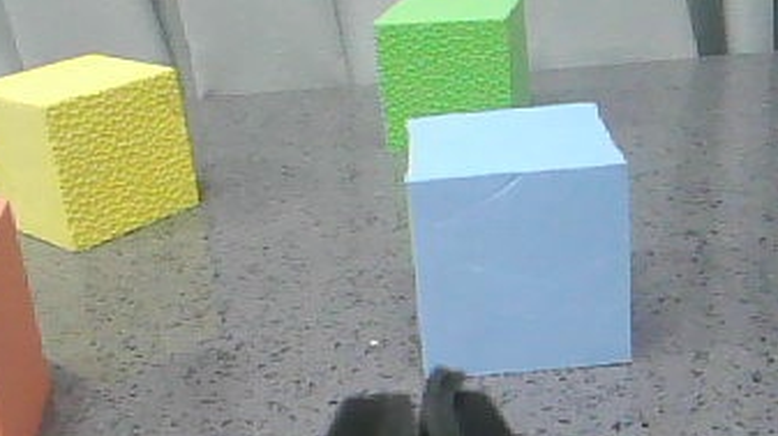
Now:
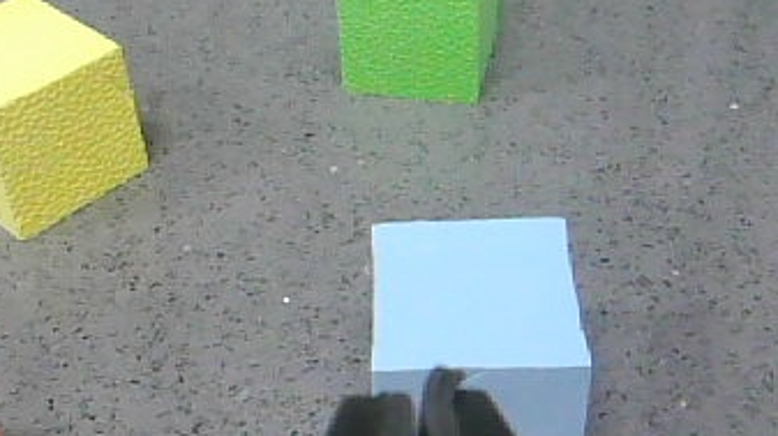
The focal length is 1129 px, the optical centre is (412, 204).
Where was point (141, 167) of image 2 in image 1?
[192, 201]
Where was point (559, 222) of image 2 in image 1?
[592, 106]
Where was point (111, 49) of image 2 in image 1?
[168, 69]
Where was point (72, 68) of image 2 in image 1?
[130, 80]
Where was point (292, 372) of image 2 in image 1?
[335, 308]
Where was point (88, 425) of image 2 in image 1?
[129, 353]
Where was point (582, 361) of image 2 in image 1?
[618, 162]
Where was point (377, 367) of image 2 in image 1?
[413, 181]
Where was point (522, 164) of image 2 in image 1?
hidden
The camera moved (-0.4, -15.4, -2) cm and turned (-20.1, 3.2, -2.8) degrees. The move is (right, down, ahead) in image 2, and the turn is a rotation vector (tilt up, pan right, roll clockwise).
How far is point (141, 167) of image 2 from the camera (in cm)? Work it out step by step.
In image 1: (192, 201)
Lens distortion: small
With the camera's turn undone = (192, 201) rotated by (20.1, -3.2, 2.8) degrees = (118, -229)
Shift in y = -229 - 167 = -396 px
Pixels from centre = -229 - 204 = -433 px
Depth = (focal length × move down - pixels from centre × move ahead) / shift = (1129 × (-15.4) - (-433) × (-2)) / (-396) = (-17386.6 - 866) / (-396) = -18252.6 / (-396) = 46.1 cm
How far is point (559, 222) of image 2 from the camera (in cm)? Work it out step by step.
In image 1: (592, 106)
Lens distortion: small
With the camera's turn undone = (592, 106) rotated by (20.1, -3.2, 2.8) degrees = (557, -313)
Shift in y = -313 - 222 = -535 px
Pixels from centre = -313 - 204 = -517 px
Depth = (focal length × move down - pixels from centre × move ahead) / shift = (1129 × (-15.4) - (-517) × (-2)) / (-535) = (-17386.6 - 1034) / (-535) = -18420.6 / (-535) = 34.4 cm
